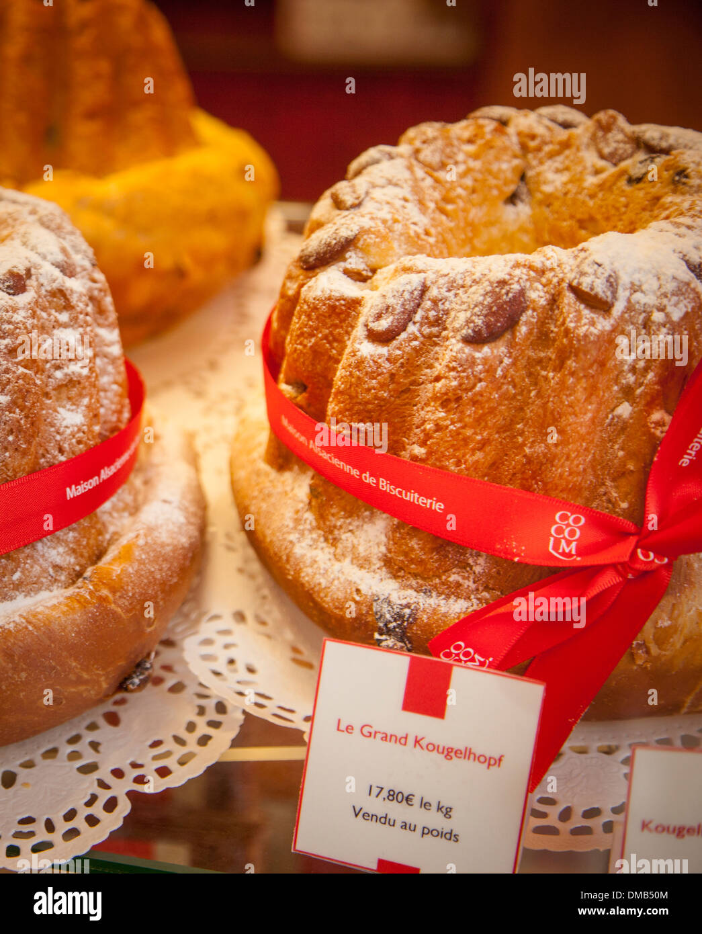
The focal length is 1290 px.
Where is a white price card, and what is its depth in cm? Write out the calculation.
Position in the image: (416, 762)
Edges: (306, 760), (531, 766)
Span in the image = √((531 - 306)² + (766 - 760)²) = 225 px
Physical span ≈ 7.0 cm
Distance = focal length · physical span / span in the image = 1290 · 7.0 / 225 = 40.1 cm
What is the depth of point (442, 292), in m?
0.445
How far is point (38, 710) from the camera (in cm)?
45.9
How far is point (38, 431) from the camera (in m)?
0.463
